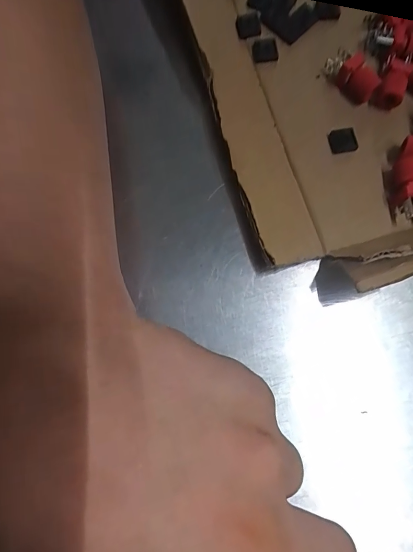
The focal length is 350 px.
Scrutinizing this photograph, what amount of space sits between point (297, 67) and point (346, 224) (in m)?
0.102

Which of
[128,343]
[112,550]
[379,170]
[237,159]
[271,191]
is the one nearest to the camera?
[112,550]

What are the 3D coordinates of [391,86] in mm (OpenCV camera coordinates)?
(105, -108, 200)

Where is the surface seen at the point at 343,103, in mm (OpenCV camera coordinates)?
(82, -103, 210)

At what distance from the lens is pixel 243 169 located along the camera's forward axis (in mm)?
265

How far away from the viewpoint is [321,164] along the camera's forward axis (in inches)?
7.92

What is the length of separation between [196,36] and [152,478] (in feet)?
0.701

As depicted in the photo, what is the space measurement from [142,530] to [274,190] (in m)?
0.249

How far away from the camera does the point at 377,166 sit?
201 mm

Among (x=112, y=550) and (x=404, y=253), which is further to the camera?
(x=404, y=253)

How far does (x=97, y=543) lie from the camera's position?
8.4 centimetres

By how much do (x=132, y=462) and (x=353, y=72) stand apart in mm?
224

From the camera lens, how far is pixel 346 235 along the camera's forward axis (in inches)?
7.63

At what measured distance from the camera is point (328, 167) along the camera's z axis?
20.1 centimetres

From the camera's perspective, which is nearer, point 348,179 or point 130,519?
point 130,519

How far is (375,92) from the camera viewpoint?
0.203m

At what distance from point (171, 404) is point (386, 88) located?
208mm

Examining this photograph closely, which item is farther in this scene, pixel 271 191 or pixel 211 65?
pixel 271 191

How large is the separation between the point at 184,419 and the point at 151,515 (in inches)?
0.93

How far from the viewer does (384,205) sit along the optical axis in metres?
0.196

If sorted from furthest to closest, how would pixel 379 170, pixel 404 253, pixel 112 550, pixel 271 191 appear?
pixel 271 191 > pixel 379 170 > pixel 404 253 > pixel 112 550

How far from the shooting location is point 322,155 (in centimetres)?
20.2

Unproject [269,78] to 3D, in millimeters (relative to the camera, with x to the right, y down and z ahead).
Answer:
(38, -119, 212)
